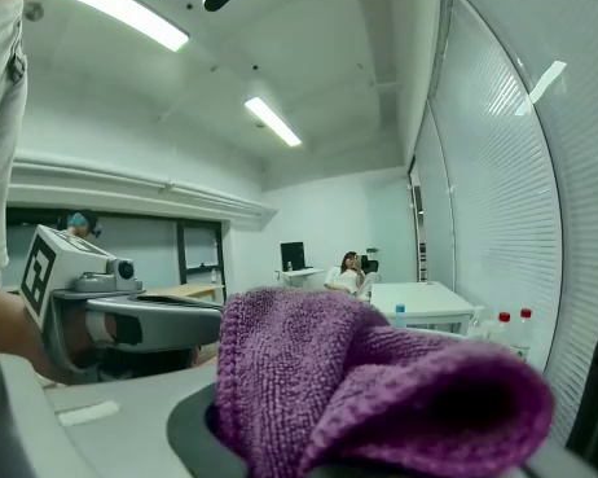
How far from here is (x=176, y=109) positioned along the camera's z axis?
93.28 inches

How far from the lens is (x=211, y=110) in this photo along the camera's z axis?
260.2cm

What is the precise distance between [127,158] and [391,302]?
3217 mm

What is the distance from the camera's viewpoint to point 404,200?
3267 mm

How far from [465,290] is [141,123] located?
3.995 m

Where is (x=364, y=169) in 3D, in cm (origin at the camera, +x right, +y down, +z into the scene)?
(124.7, -135.3, 356.3)

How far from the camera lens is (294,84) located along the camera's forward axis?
2393mm

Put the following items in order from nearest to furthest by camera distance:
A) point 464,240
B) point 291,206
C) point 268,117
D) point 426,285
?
point 464,240, point 426,285, point 268,117, point 291,206

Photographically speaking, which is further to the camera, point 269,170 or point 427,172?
point 269,170

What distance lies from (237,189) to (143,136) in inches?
76.00

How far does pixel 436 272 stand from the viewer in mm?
1876

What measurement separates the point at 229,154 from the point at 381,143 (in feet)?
9.583

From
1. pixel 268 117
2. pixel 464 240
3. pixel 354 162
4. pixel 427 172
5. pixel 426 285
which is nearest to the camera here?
pixel 464 240

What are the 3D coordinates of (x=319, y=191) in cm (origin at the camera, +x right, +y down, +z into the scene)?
(40.6, -97.8, 391.9)

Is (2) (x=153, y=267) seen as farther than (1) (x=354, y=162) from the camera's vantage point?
No

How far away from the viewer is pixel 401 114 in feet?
8.488

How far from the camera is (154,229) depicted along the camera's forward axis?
269.4cm

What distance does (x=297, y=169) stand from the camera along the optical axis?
4124 millimetres

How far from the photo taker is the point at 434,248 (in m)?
1.970

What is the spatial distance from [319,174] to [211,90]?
2451 mm

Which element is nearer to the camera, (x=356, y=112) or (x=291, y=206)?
(x=356, y=112)

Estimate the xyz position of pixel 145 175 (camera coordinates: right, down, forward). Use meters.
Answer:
(-1.688, -0.726, 1.799)

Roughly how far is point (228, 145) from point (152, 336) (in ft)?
13.518
